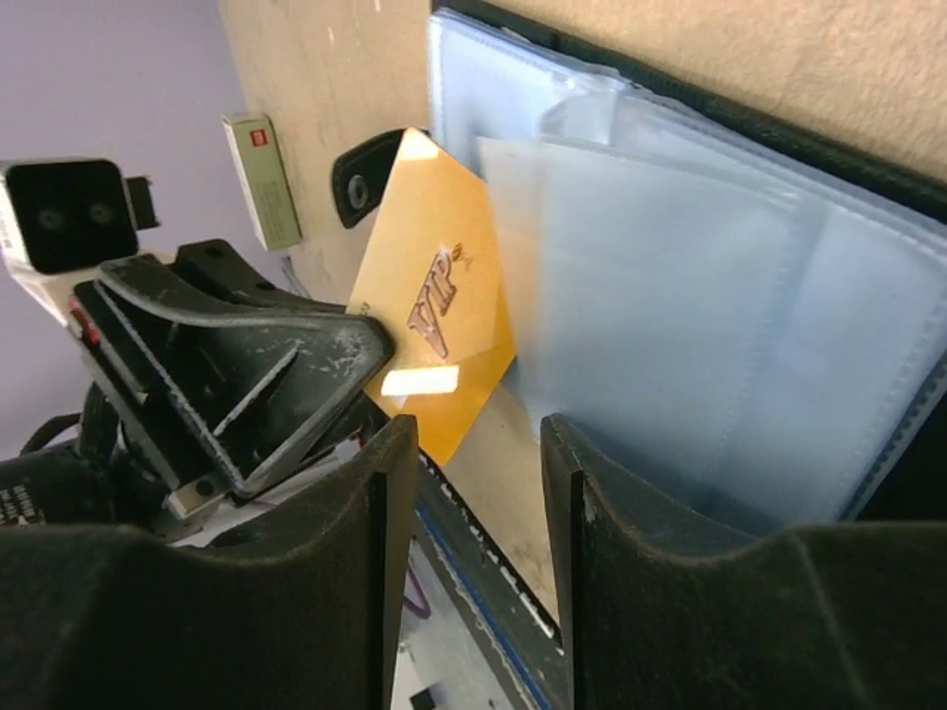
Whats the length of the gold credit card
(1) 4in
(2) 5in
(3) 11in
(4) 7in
1

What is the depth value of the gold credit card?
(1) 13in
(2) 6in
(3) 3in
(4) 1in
2

